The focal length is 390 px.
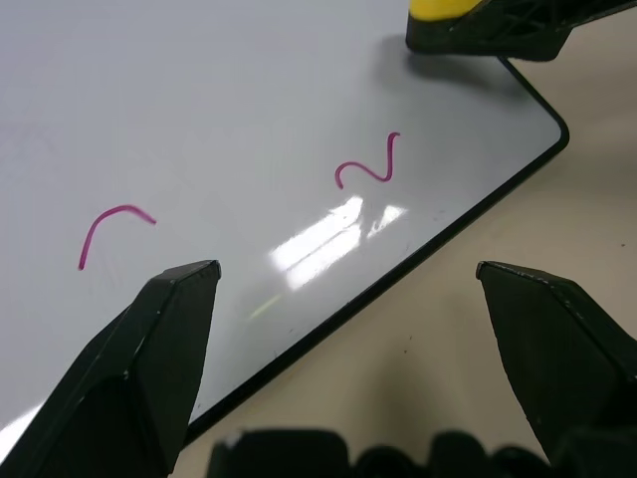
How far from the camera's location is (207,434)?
129 millimetres

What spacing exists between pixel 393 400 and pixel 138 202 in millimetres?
120

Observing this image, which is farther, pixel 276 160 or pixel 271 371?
pixel 276 160

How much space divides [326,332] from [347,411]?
0.028 meters

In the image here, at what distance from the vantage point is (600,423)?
63 millimetres

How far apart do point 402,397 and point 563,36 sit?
14.8cm

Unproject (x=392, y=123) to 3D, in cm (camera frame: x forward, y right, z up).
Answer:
(18.4, 3.5, 5.5)

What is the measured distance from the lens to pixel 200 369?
87 mm

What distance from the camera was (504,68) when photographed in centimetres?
20.5

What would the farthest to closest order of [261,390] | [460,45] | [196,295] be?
[460,45], [261,390], [196,295]

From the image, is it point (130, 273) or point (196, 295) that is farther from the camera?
point (130, 273)

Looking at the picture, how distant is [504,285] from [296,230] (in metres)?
0.085

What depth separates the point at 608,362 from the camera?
0.200ft

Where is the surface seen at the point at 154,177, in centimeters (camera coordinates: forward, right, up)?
(15.6, -6.5, 2.5)

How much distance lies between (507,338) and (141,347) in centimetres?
7.8

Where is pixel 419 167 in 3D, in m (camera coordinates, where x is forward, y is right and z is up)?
(0.178, 0.046, 0.033)

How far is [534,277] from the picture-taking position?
3.16 inches

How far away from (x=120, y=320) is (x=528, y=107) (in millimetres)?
211

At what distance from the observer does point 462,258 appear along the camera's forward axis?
0.540ft

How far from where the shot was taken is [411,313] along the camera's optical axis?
151mm

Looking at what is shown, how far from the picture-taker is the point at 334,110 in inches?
7.15

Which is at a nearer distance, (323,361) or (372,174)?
(323,361)

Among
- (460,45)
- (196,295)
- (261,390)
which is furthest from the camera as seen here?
(460,45)
